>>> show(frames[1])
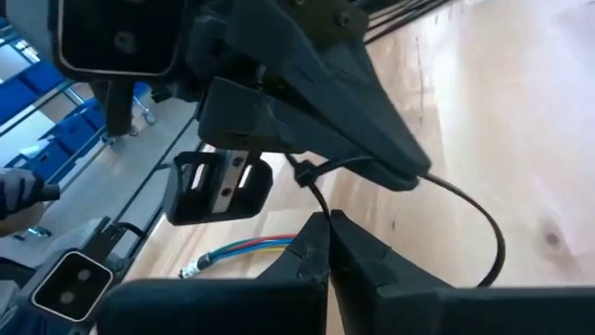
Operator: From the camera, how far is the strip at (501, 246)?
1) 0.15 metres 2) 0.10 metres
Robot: 1
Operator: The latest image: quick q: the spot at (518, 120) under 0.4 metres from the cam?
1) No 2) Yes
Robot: 2
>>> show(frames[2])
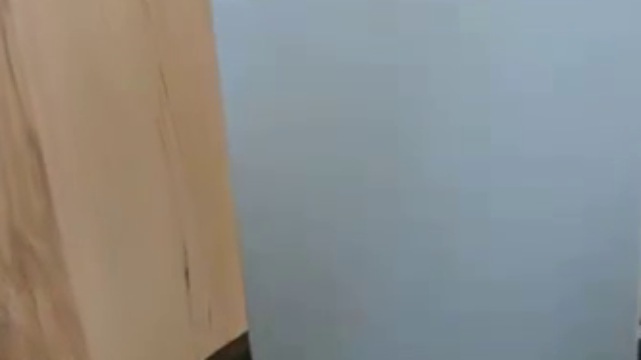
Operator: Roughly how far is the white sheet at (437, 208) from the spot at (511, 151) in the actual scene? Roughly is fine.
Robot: 0.01 metres
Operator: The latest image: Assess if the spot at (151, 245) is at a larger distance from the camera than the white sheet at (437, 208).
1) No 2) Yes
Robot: 2
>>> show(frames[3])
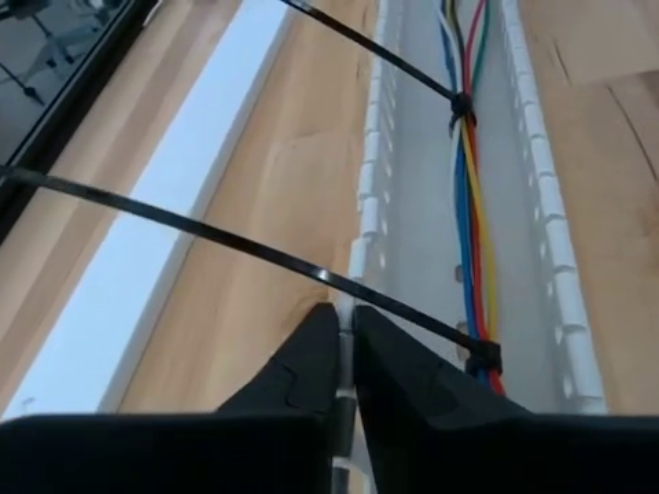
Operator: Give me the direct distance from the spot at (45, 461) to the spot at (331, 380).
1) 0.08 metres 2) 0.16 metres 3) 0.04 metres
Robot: 3
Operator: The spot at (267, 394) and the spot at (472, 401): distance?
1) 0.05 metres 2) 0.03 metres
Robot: 2
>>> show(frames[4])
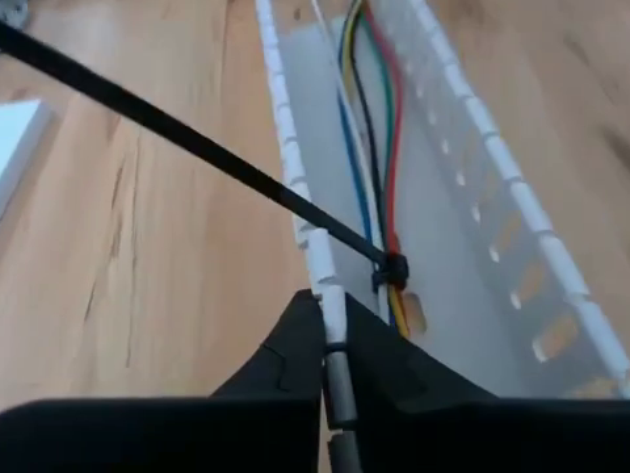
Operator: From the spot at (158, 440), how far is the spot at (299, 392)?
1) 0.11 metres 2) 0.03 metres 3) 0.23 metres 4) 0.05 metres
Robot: 2
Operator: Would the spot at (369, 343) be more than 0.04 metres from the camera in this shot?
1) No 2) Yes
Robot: 2
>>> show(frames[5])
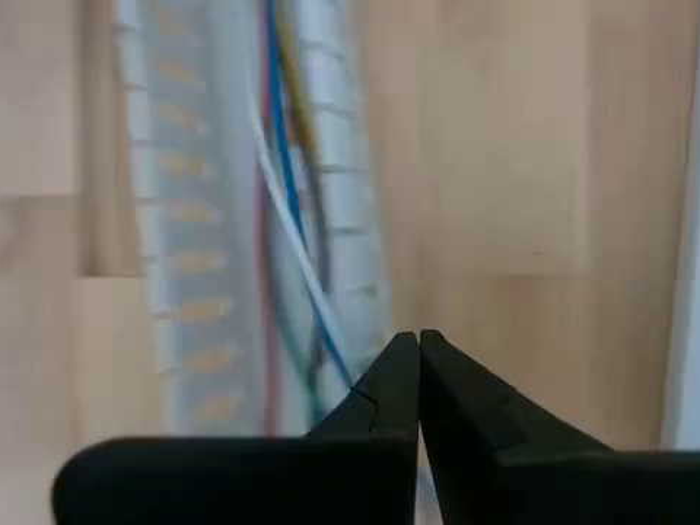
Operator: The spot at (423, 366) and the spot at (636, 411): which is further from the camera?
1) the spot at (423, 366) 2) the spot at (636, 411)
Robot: 2
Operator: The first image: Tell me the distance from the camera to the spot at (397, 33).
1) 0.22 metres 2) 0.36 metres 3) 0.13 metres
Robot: 2
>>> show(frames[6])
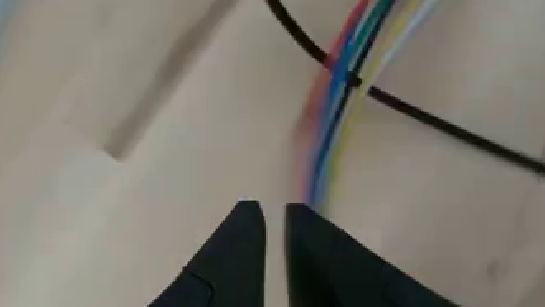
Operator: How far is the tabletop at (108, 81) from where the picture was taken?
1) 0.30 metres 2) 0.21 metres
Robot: 2
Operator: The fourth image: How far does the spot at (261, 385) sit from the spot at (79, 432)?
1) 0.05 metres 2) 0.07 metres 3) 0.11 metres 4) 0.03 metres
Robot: 4
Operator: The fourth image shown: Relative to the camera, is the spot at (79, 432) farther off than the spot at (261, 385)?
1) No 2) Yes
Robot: 1
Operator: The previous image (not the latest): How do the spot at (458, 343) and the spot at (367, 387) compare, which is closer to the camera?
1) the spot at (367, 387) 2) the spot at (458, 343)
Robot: 1
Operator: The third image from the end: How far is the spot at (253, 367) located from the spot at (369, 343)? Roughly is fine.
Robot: 0.02 metres
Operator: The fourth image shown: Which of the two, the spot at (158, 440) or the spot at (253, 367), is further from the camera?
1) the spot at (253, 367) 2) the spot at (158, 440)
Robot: 1
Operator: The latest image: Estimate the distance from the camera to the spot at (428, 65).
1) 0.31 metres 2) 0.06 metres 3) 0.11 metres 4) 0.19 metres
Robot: 4
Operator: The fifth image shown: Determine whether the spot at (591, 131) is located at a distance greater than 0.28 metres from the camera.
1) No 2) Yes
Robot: 1
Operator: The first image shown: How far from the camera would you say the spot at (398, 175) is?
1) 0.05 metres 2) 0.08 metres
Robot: 2
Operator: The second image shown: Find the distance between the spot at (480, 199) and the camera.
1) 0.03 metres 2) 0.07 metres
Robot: 2
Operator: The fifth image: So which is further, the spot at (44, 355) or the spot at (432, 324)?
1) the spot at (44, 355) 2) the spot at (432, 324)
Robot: 1
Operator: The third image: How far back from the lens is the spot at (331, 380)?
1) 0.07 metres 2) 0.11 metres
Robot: 1
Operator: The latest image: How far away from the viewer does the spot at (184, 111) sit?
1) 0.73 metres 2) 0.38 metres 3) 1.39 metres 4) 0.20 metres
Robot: 4
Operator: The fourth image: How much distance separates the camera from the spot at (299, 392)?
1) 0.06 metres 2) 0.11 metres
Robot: 1
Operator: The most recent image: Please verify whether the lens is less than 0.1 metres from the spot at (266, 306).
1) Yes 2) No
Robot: 2
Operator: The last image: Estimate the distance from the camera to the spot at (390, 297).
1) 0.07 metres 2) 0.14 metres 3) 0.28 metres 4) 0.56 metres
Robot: 1
